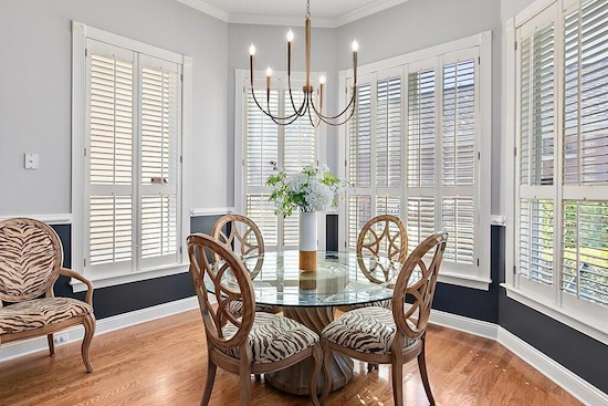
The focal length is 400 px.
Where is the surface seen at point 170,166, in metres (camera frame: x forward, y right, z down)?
(3.90, -1.28, -0.35)

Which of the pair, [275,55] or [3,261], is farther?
[275,55]

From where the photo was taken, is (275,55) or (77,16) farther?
(275,55)

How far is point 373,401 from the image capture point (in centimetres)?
228

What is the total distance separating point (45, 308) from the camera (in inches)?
100

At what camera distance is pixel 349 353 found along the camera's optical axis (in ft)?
6.81

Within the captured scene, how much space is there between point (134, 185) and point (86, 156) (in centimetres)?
46

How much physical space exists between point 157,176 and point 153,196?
0.63 feet

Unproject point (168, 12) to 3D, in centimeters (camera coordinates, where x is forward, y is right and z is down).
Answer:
(386, -129, -182)

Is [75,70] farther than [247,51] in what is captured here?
No

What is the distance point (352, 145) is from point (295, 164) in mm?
639

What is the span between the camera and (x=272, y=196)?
253cm

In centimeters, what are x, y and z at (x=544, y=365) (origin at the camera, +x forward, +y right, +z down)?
(258, 157, 106)

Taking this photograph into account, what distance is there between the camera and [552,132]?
8.36 ft

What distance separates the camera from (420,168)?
3.67 meters

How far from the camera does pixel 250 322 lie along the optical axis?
1812mm

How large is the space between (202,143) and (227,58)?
0.99 m

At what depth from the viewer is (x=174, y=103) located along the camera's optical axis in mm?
3927

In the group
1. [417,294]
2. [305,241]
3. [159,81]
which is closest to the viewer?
[417,294]

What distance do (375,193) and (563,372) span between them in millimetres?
2156

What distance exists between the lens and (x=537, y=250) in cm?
267

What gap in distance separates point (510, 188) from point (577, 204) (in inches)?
26.8

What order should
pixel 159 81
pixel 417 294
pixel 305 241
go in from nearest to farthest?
pixel 417 294 → pixel 305 241 → pixel 159 81
